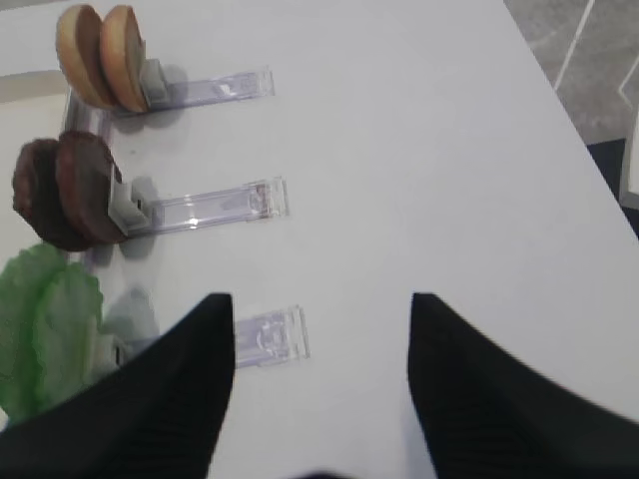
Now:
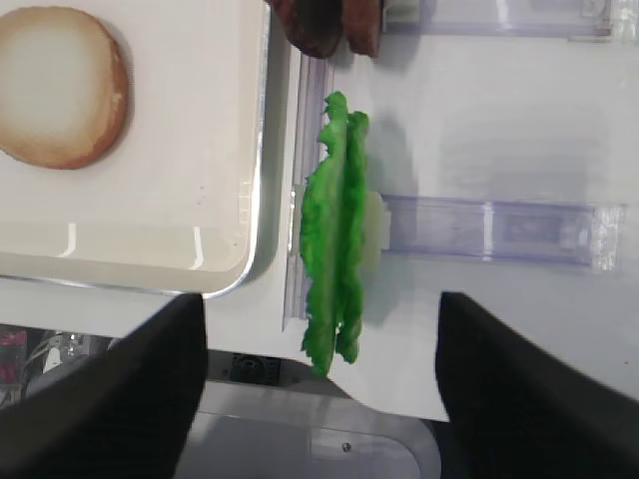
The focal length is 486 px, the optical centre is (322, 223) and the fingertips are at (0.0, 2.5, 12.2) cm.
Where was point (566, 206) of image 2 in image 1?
[263, 317]
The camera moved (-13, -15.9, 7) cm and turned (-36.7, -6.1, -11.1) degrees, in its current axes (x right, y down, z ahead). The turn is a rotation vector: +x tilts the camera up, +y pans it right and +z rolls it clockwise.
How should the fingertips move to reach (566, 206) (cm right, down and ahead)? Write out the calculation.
Match in image 1: (263, 317)
Lens distortion: small
Without the rotation = (263, 317) rotated by (36.7, 6.1, 11.1) degrees = (328, -19)
Parallax in x = 328 - 566 = -238 px
Pixels from centre = 328 - 322 = 6 px
Depth = (focal length * move right - pixels from centre * move ahead) / parallax = (486 * (-13) - 6 * 7) / (-238) = (-6318 - 42) / (-238) = -6360 / (-238) = 26.7 cm
Right of the camera = (x - centre x) * depth / focal length = (566 - 322) * 26.7 / 486 = 13.4 cm
Down from the camera = (y - centre y) * depth / focal length = (206 - 223) * 26.7 / 486 = -0.9 cm
Offset = (right, down, depth) - fingertips = (13.4, -0.9, 26.7) - (0.0, 2.5, 12.2) = (13.4, -3.4, 14.5) cm
Between the fingers? no
